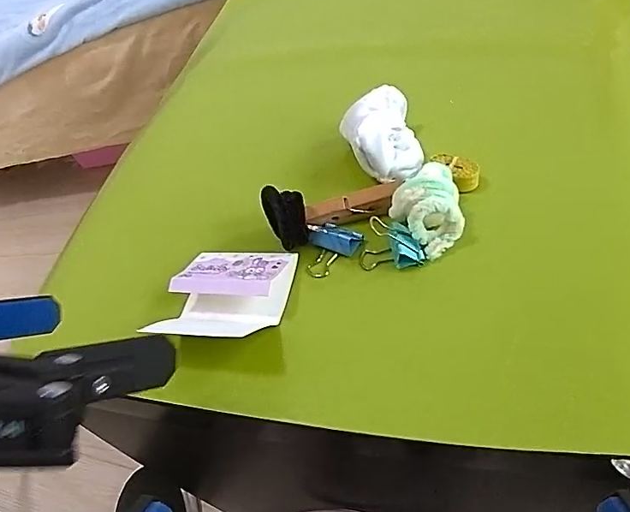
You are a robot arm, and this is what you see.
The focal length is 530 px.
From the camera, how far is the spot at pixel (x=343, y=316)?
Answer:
Approximately 26.5 cm.
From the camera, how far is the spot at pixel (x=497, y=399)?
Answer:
Approximately 21.3 cm.
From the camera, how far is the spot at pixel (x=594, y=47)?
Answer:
Approximately 38.3 cm.
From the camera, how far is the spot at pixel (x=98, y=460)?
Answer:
Approximately 70.8 cm.
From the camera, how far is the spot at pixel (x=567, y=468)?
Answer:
Approximately 20.0 cm.
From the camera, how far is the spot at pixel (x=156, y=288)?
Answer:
Approximately 31.9 cm.
